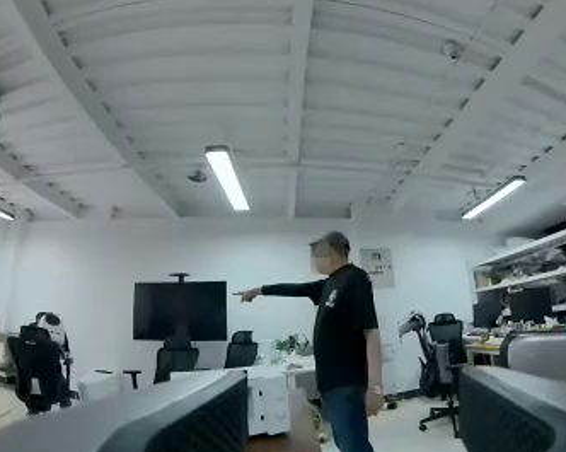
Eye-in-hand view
### Along the viewing direction, how far away is the point at (188, 428) in metres? Number only.
0.056

### Depth of the point at (348, 364) from the viewer in metres? Number only.
1.081

### Along the viewing direction, how far away is the point at (237, 432) in metres? Number only.
0.075

### Say how far the point at (348, 348) is from the point at (348, 364). Measure in metres. Number only.
0.076

### How far is the point at (237, 432) to the point at (563, 437) in metres? Number only.
0.093

### Check whether the point at (563, 437) lies at a greater depth than the point at (234, 425). Reply YES or NO.
NO

### How far apart, point to point, are the point at (234, 425) and the point at (326, 372) in metres? Number only.
1.262

